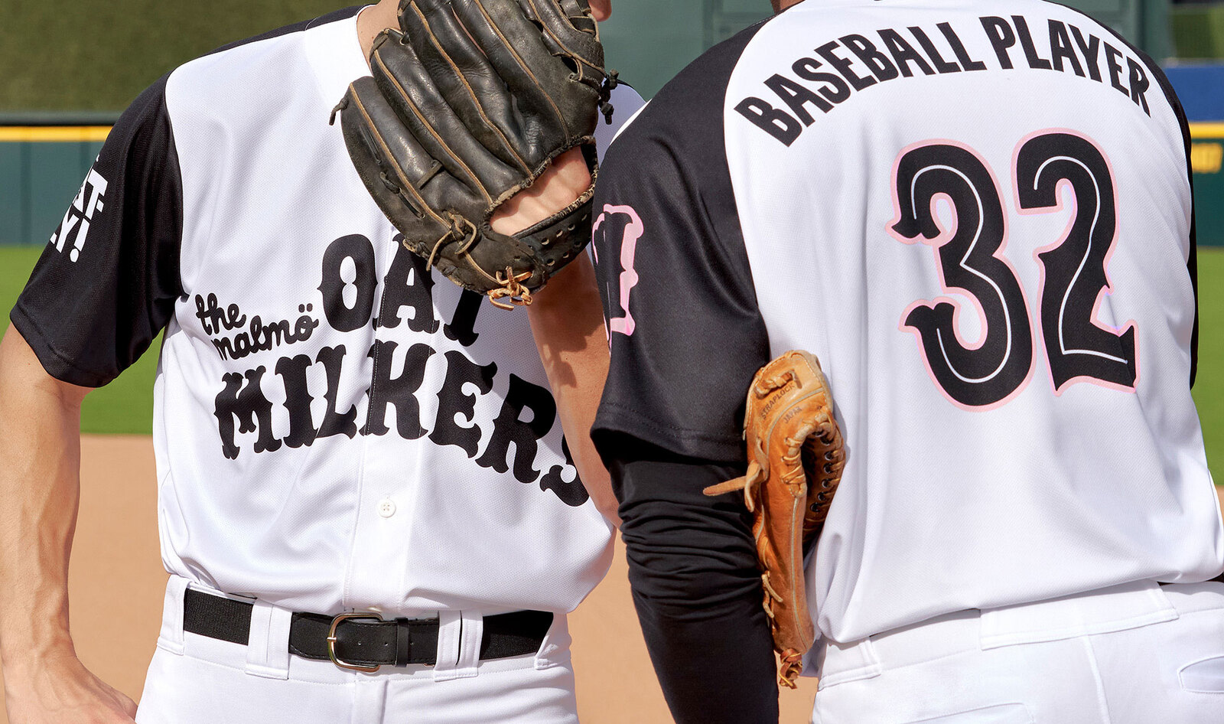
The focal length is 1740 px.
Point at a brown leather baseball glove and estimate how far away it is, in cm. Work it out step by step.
Location: (789, 489)
Edges: (783, 685), (791, 352)
Apparent span = sqrt((791 - 783)**2 + (685 - 352)**2) = 333 px
Physical span ~ 26.6 cm
Depth = focal length * physical span / apparent span = 1740 * 26.6 / 333 = 139.0 cm
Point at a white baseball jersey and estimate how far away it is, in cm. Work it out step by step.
Location: (311, 357)
Edges: (130, 112), (502, 607)
Apparent span = sqrt((502 - 130)**2 + (607 - 112)**2) = 619 px
Physical span ~ 58.6 cm
Depth = focal length * physical span / apparent span = 1740 * 58.6 / 619 = 164.7 cm
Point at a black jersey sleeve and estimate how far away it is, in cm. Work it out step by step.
Location: (677, 272)
Edges: (677, 77), (677, 452)
Apparent span = 452 - 77 = 375 px
Physical span ~ 30.2 cm
Depth = focal length * physical span / apparent span = 1740 * 30.2 / 375 = 140.1 cm
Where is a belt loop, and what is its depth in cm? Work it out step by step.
Location: (268, 640)
Edges: (267, 677), (269, 604)
Apparent span = sqrt((269 - 267)**2 + (677 - 604)**2) = 73 px
Physical span ~ 6.9 cm
Depth = focal length * physical span / apparent span = 1740 * 6.9 / 73 = 164.5 cm
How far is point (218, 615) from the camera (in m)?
1.654
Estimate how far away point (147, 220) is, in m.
1.684
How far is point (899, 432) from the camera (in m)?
1.420
